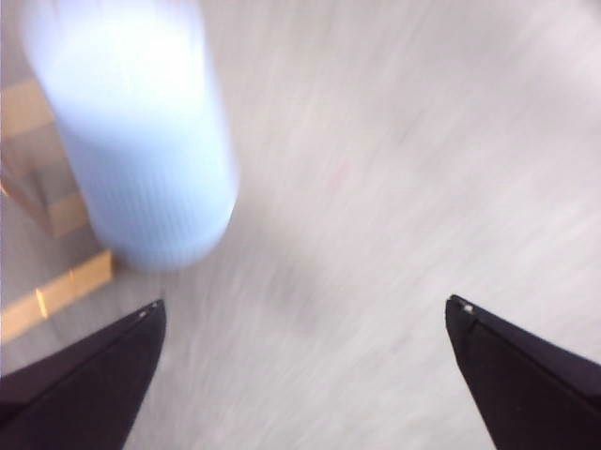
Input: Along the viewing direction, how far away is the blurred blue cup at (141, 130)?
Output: The blurred blue cup at (141, 130) sits about 149 millimetres away.
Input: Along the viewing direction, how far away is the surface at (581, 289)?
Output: The surface at (581, 289) sits about 366 millimetres away.
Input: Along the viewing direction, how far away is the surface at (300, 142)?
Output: The surface at (300, 142) sits about 343 millimetres away.
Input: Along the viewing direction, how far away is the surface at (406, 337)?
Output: The surface at (406, 337) sits about 306 millimetres away.
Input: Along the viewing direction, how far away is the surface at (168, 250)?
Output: The surface at (168, 250) sits about 227 millimetres away.
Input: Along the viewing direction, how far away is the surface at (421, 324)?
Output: The surface at (421, 324) sits about 313 millimetres away.
